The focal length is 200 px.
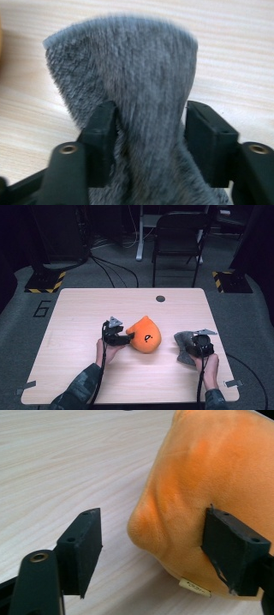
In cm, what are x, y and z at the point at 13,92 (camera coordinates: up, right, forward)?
(0.9, -10.9, 17.0)

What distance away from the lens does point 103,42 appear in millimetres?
110

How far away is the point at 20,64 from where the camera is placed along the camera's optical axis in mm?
183

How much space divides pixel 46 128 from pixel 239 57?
0.190 metres

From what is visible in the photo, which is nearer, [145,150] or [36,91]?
[145,150]

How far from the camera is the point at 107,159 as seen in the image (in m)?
0.076

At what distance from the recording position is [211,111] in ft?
0.300

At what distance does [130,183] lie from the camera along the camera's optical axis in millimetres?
108

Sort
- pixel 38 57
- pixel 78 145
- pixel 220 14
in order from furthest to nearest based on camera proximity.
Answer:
pixel 220 14 → pixel 38 57 → pixel 78 145

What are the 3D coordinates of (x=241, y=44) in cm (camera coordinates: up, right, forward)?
(6.0, 10.7, 20.2)

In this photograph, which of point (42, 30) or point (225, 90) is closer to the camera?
point (225, 90)

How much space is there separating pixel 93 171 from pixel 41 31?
18.4 cm

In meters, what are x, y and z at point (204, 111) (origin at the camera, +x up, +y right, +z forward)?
(-0.004, 0.031, 0.091)

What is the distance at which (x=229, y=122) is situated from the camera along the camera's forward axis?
0.164m

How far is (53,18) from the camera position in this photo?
8.29 inches

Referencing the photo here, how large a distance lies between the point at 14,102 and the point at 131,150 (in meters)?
0.120

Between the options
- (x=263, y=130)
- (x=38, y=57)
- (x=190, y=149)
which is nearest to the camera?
(x=190, y=149)

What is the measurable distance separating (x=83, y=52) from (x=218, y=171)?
0.306 ft

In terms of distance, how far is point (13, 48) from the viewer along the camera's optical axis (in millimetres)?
192

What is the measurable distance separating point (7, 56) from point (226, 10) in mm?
238

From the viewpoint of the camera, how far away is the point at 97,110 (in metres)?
0.095

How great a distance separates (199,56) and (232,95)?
1.96 inches

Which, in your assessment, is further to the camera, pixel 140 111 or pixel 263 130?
pixel 263 130
